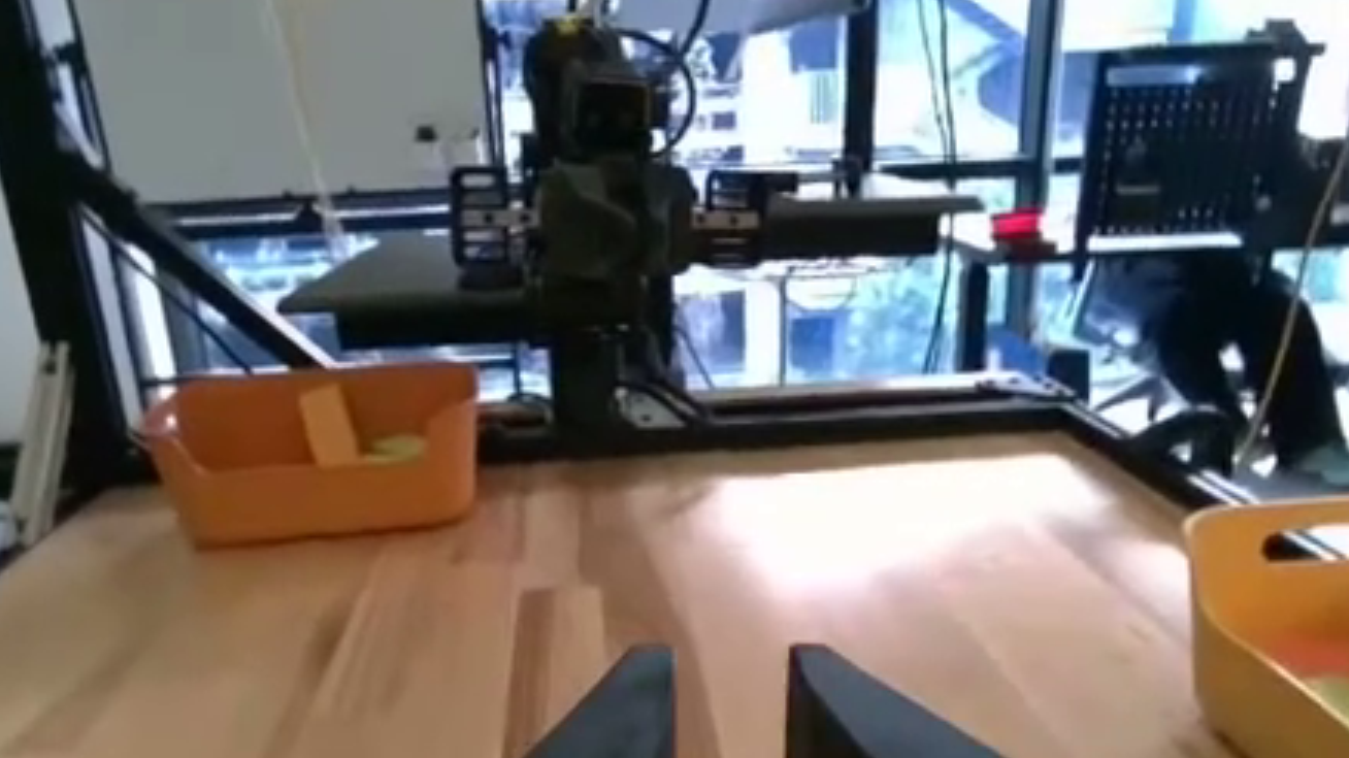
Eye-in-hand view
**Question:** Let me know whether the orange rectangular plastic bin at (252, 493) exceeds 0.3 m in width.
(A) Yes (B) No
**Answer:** B

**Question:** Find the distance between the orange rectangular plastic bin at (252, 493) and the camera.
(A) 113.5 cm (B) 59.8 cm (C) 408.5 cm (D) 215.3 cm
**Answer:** B

